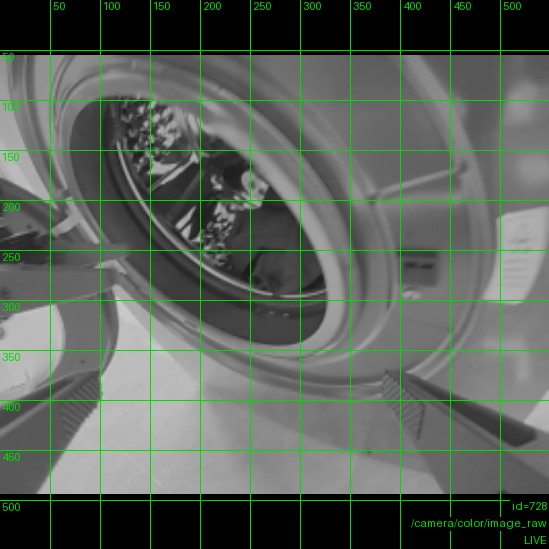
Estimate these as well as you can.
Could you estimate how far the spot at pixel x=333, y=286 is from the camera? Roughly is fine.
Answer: 7 in
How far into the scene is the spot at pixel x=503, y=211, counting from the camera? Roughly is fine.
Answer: 4 in
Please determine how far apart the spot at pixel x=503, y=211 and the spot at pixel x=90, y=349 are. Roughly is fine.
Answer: 20 in
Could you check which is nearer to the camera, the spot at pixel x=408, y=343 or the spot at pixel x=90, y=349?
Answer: the spot at pixel x=408, y=343
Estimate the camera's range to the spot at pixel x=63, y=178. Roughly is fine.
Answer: 11 in
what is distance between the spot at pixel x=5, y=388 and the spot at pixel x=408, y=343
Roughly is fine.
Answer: 24 in
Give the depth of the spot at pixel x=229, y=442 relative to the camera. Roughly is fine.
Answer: 23 in
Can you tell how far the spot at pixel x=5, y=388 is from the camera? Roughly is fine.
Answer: 16 in
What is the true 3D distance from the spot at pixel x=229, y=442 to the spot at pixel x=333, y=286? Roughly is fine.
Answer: 21 in
